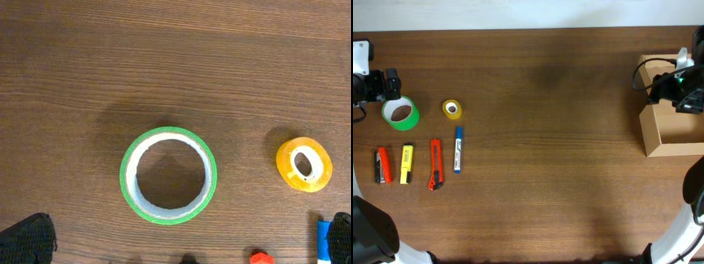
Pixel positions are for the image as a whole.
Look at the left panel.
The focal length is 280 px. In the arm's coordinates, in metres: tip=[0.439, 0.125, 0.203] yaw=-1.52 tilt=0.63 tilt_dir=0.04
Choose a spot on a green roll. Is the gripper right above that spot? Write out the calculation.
Green roll: pixel (168, 176)
Going straight down, the gripper lands at: (191, 193)
Error right in the image ≈ -0.025 m
Error up in the image ≈ 0.018 m
Image right, in the arm's axes = (cos(yaw), sin(yaw)) = (cos(-1.52), sin(-1.52)) = (0.051, -0.999)
Image up, in the arm's axes = (-sin(yaw), cos(yaw)) = (0.999, 0.051)
Move = error right * image right + error up * image up = -0.025 * (0.051, -0.999) + 0.018 * (0.999, 0.051) = (0.017, 0.026) m
Target = tip + move = (0.439, 0.125) + (0.017, 0.026) = (0.456, 0.151) m
Length of the move = sqrt(0.017^2 + 0.026^2) = 0.031 m
Lined up (within 0.02 m)? 0.031 >= 0.02, so no
